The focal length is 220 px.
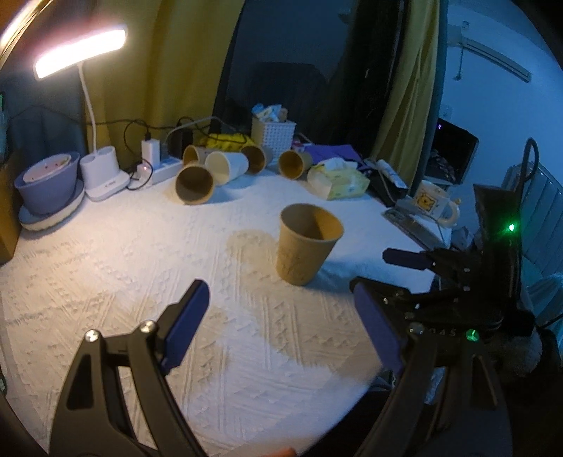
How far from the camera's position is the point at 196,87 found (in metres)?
0.394

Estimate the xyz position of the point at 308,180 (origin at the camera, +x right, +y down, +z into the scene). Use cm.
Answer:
(6.8, -11.2, 49.8)

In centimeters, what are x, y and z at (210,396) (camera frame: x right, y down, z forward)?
(-6.0, 14.6, 13.7)

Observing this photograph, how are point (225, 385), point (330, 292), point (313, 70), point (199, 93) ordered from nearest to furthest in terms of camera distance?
point (225, 385) < point (330, 292) < point (199, 93) < point (313, 70)

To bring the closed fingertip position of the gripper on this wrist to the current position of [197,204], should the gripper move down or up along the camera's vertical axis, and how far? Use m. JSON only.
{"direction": "up", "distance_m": 0.076}

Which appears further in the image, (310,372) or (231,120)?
(231,120)

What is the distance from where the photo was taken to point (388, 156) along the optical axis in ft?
3.350

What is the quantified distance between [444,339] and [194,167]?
0.378 metres

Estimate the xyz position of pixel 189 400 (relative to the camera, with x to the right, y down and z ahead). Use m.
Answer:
(-0.078, 0.149, 0.127)

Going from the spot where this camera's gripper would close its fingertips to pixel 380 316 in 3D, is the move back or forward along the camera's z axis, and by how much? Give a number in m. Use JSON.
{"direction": "back", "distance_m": 0.048}

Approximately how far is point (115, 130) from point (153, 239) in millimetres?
291

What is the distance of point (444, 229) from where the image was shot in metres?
0.461

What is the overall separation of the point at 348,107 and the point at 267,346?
1.213 metres

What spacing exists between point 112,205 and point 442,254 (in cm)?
50.4

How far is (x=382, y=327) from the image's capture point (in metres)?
0.080

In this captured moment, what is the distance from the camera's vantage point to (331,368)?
0.586 feet

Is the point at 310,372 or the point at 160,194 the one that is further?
the point at 160,194

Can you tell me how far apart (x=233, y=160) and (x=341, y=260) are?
0.910 ft

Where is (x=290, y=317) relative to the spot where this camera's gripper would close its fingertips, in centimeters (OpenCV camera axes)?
(1.2, 6.5, 9.3)

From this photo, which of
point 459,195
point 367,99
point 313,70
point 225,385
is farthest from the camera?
point 459,195

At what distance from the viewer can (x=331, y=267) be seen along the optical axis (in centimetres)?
30.0

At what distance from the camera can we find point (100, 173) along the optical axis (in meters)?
0.318

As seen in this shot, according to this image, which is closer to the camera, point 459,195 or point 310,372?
point 310,372

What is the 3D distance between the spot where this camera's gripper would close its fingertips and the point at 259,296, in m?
0.121

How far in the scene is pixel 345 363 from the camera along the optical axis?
0.184 m

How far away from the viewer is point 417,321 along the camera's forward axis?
0.109m

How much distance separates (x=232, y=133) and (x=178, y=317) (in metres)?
0.592
